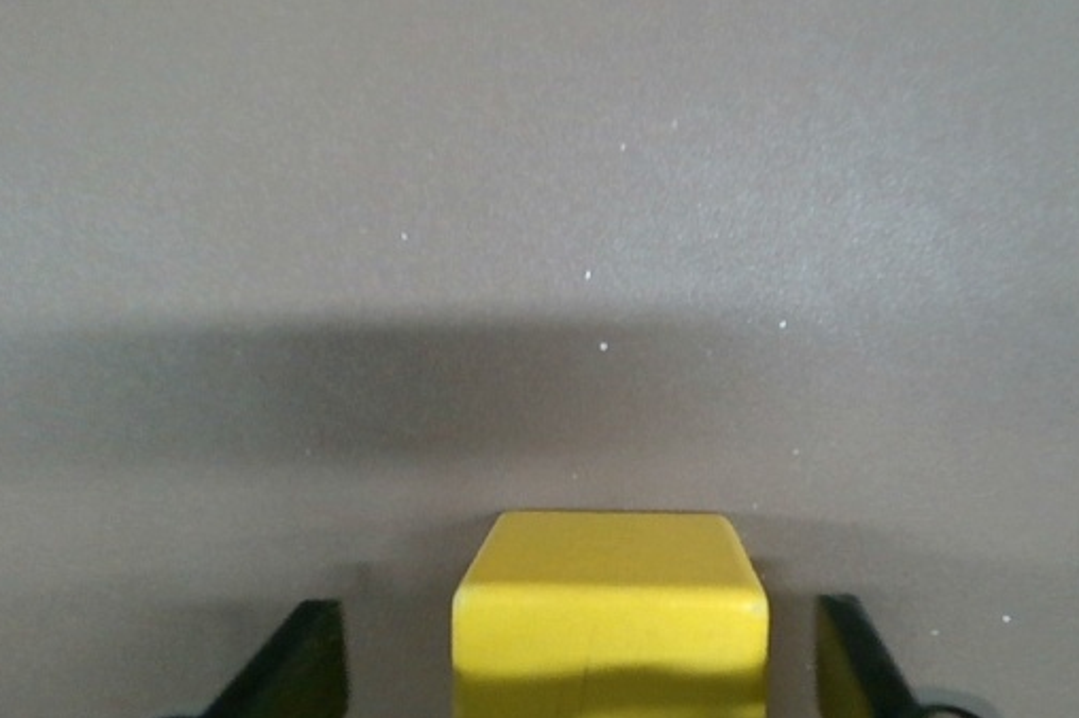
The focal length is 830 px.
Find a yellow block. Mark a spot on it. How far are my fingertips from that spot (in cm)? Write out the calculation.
Where the fingertips would meet: at (582, 625), depth ~ 16.4 cm
Yellow block: at (610, 631), depth ~ 13.2 cm
Ahead = object depth - fingertip depth = 13.2 - 16.4 = -3.2 cm
Right of the fingertips ~ 0.7 cm
Down from the fingertips ~ -1.1 cm
Total distance = sqrt(ahead**2 + right**2 + down**2) = sqrt((-3.2)**2 + 0.7**2 + (-1.1)**2) = 3.5 cm
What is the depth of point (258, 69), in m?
0.173
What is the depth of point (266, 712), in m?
0.118
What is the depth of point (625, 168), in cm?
17.5
